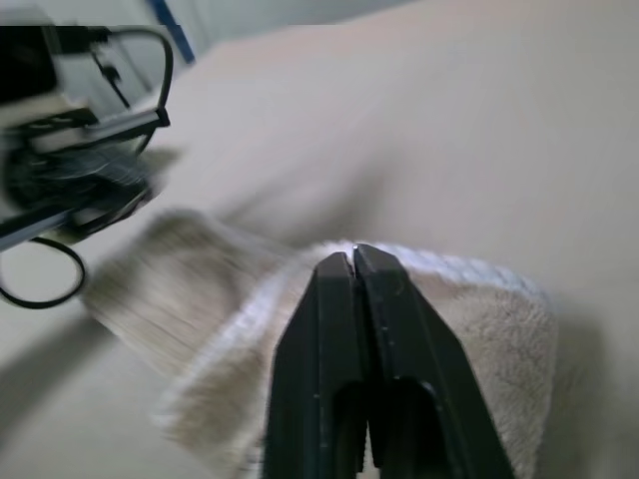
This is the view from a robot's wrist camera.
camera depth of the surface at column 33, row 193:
188 millimeters
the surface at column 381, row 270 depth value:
78 millimeters
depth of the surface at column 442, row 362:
61 millimeters
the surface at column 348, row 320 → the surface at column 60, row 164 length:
189 millimeters
